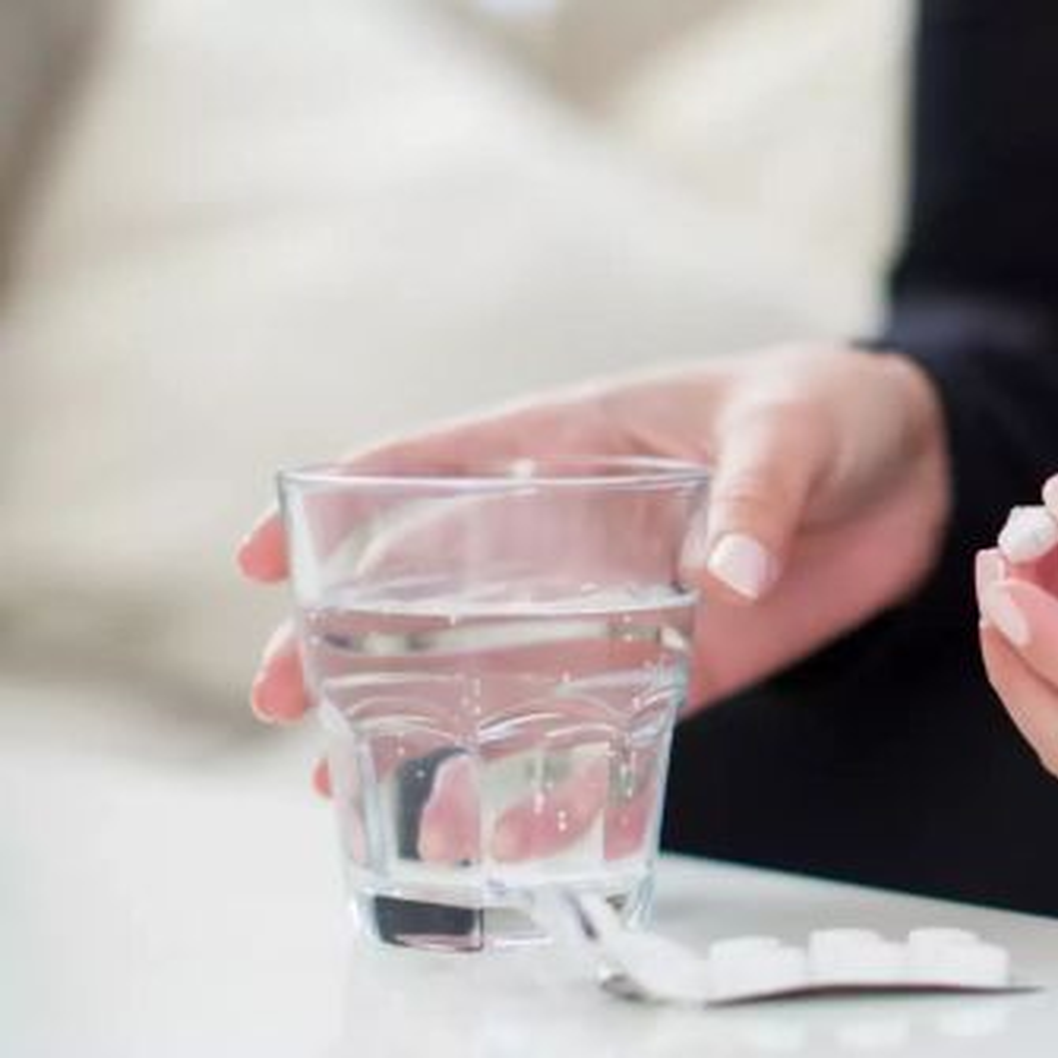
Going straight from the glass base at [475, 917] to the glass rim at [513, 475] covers 4 inches.
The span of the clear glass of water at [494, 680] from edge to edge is 4 inches.
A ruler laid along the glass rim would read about 3 inches.
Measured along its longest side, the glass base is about 2 inches.
